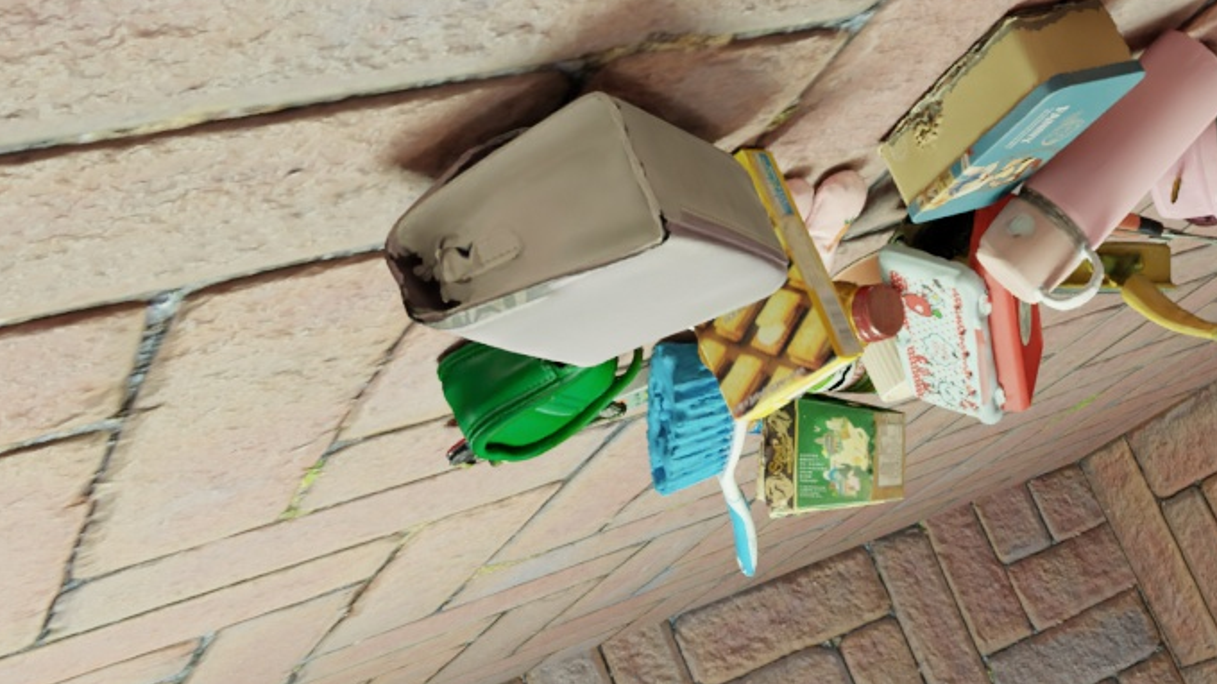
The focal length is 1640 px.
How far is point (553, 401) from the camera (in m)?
1.082
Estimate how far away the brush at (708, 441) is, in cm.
139.4
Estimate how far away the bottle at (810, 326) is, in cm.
120.1
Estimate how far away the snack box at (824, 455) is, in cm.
144.5
